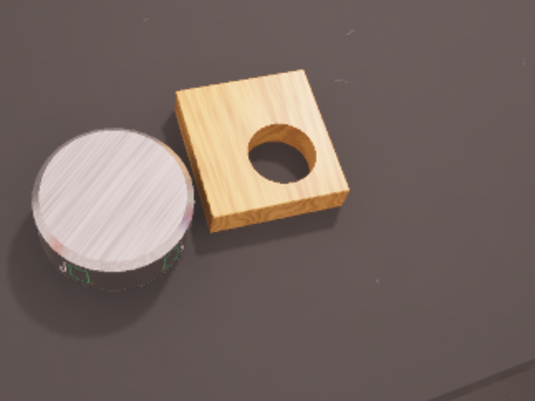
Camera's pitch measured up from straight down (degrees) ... 29
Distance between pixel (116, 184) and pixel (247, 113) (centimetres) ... 9.4
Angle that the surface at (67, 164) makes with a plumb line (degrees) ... 90
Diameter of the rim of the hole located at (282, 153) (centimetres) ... 4.0
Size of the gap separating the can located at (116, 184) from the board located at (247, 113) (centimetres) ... 0.8
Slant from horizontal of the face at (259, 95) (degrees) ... 0
